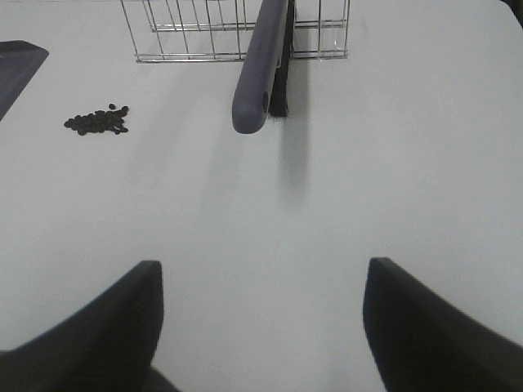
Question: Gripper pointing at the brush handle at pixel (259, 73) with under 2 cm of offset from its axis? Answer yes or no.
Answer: No

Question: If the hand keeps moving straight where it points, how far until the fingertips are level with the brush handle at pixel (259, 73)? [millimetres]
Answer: Approx. 254 mm

